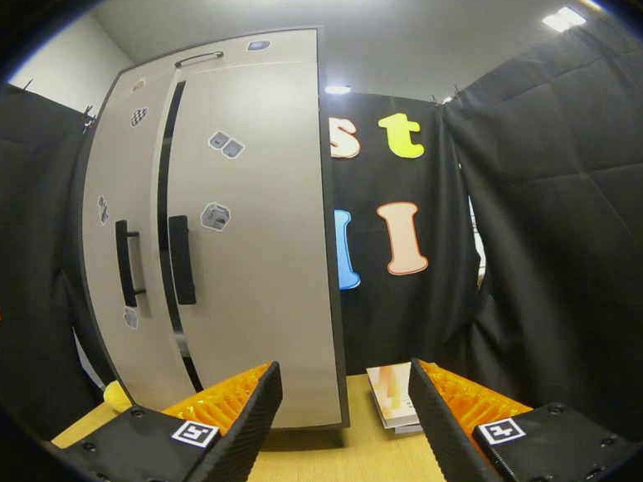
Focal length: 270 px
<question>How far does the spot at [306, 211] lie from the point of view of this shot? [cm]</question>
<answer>Around 38.3 centimeters</answer>
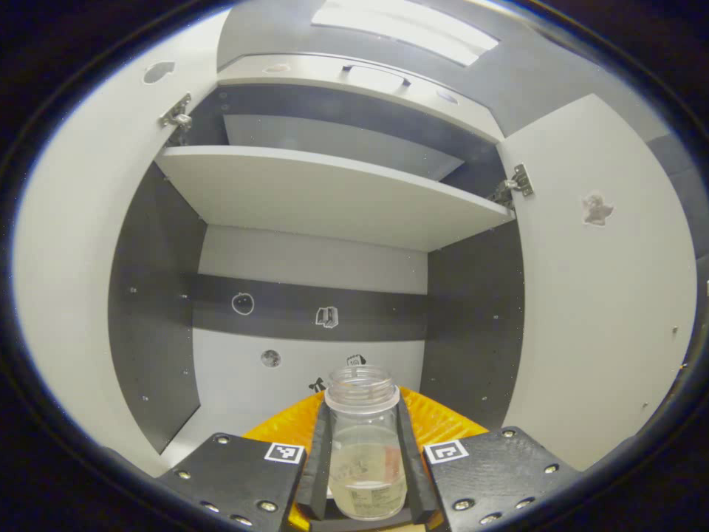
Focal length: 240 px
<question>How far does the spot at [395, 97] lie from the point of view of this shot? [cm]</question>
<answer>Around 15.7 centimeters</answer>
